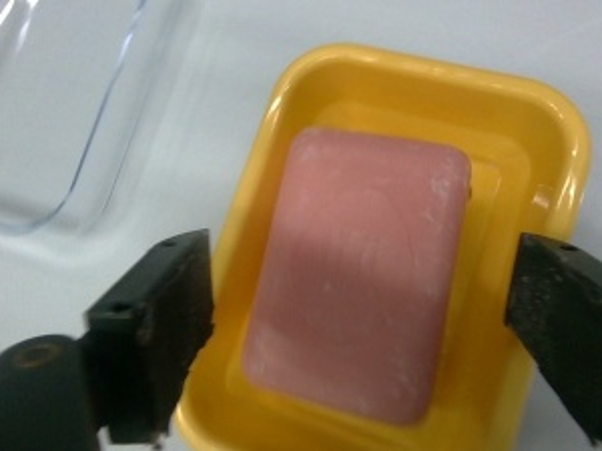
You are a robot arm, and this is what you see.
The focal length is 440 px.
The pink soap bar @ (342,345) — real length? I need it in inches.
2.9 inches
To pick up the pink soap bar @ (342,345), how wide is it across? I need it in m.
0.050 meters
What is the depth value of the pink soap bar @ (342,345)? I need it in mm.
113 millimeters
